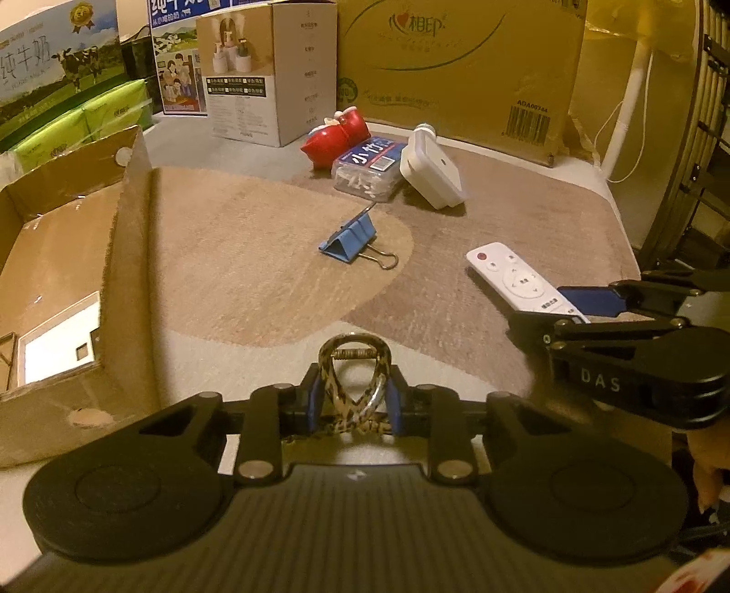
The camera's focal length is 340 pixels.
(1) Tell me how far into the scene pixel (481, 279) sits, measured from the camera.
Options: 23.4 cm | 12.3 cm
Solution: 23.4 cm
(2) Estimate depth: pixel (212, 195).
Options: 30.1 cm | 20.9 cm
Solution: 30.1 cm
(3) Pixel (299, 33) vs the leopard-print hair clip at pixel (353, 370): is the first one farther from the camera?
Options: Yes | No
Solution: Yes
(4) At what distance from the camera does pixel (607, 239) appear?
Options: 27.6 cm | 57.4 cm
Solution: 27.6 cm
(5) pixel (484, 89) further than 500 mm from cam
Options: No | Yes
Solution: No
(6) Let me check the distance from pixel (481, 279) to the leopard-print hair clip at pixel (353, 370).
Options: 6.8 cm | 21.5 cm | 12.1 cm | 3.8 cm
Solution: 12.1 cm
